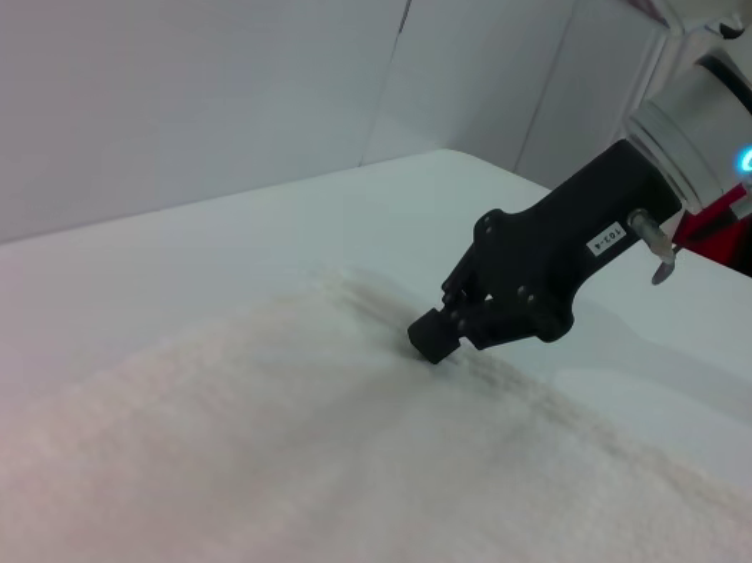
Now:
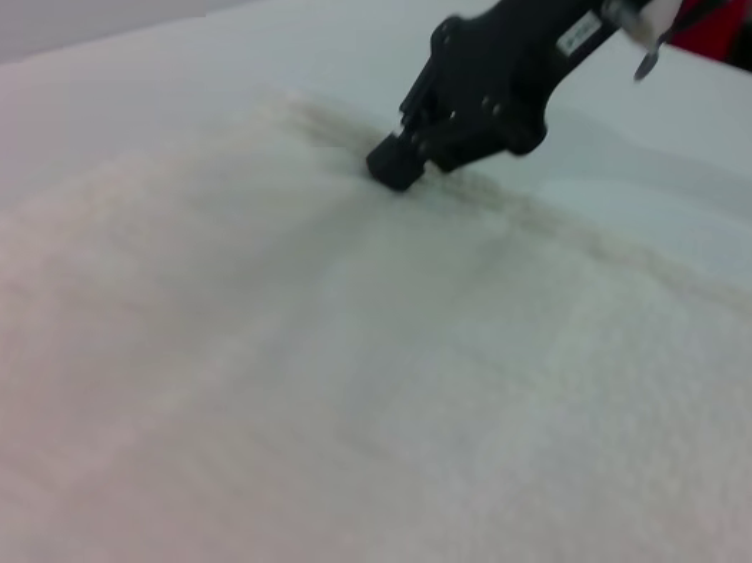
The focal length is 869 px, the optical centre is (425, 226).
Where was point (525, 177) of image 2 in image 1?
[545, 364]
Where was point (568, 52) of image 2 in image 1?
[596, 253]
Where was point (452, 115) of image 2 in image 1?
[488, 298]
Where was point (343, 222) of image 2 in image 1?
[382, 392]
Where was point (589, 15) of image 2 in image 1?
[616, 225]
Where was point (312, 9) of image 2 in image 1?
[358, 187]
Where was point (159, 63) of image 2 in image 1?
[222, 231]
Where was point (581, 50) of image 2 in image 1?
[607, 253]
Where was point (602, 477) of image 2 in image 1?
out of view
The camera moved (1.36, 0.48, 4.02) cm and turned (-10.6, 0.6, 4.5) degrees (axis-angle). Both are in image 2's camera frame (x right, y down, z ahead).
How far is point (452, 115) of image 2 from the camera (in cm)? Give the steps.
Same point in image 1: (488, 298)
Lens distortion: small
With the camera's turn undone = (488, 298) rotated by (10.6, -0.6, -4.5) degrees = (478, 132)
Shift in x = 478 - 452 = 26 px
Pixels from centre = 478 - 425 = 53 px
Depth = (focal length × move right - pixels from centre × move ahead) / shift = (869 × 1.36 - 53 × 4.02) / 26 = (1181.84 - 213.06) / 26 = 968.78 / 26 = 37.3 cm
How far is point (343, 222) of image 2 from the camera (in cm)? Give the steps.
Same point in image 1: (382, 392)
Lens distortion: small
With the camera's turn undone = (382, 392) rotated by (10.6, -0.6, -4.5) degrees = (380, 233)
Shift in x = 380 - 343 = 37 px
Pixels from centre = 380 - 425 = -45 px
Depth = (focal length × move right - pixels from centre × move ahead) / shift = (869 × 1.36 - (-45) × 4.02) / 37 = (1181.84 - (-180.9)) / 37 = 1362.74 / 37 = 36.8 cm
